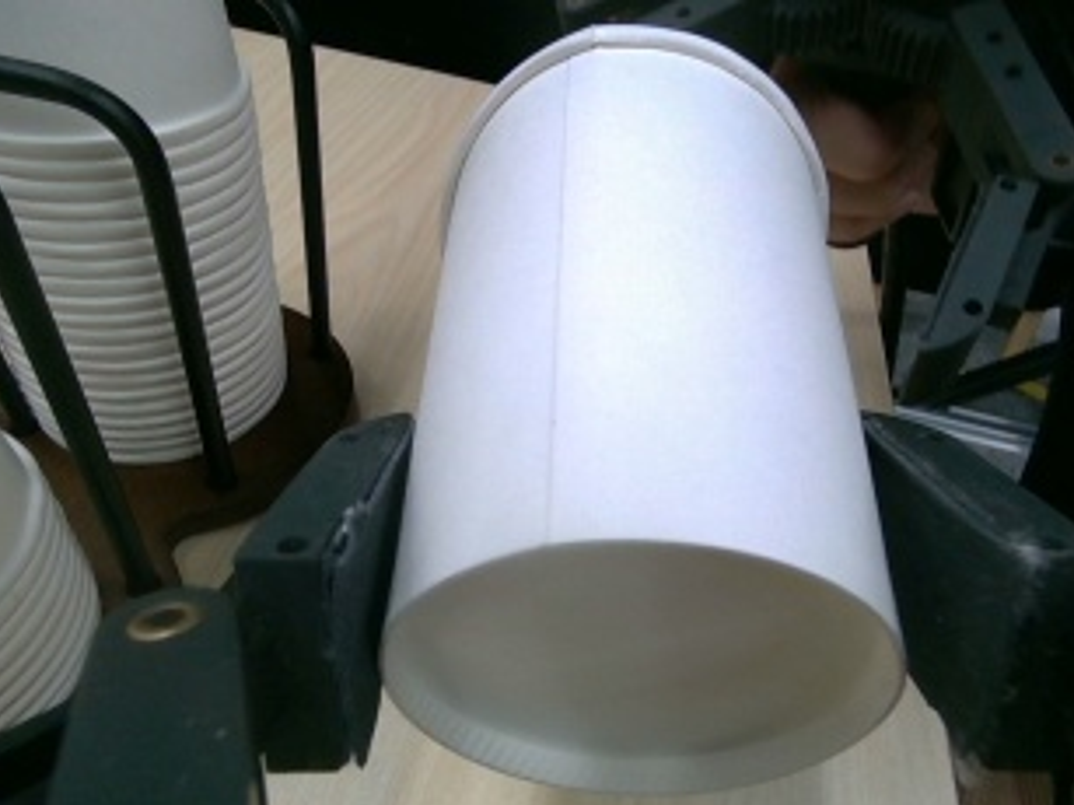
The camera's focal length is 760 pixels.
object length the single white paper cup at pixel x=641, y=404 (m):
0.096
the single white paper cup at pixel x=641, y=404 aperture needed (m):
0.046
